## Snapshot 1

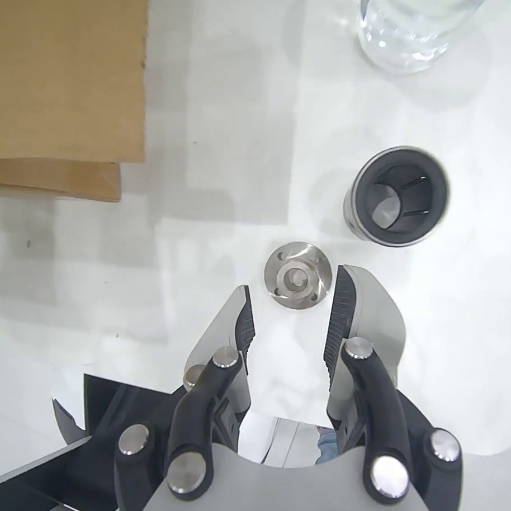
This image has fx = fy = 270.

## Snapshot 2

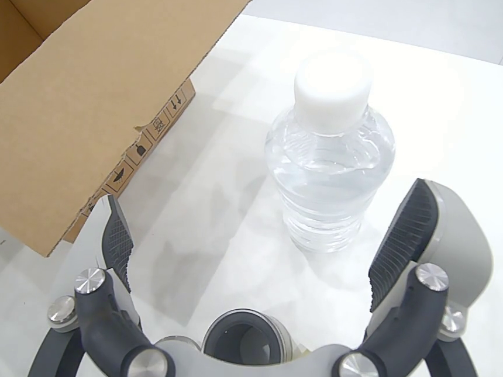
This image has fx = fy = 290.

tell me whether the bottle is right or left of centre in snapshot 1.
right
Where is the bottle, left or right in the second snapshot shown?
right
